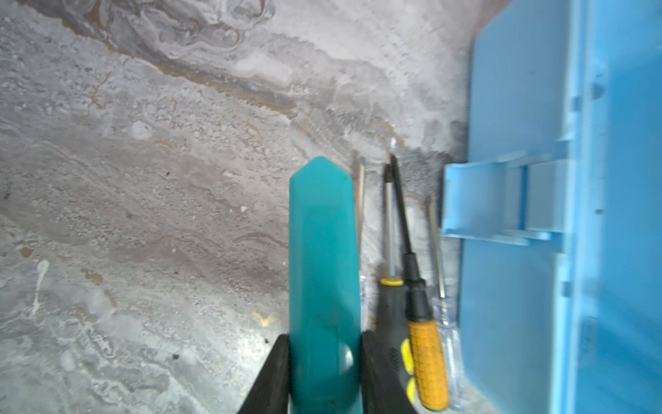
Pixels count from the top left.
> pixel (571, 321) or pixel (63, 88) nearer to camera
pixel (571, 321)
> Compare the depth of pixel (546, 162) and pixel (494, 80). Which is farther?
pixel (494, 80)
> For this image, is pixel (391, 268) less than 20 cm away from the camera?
Yep
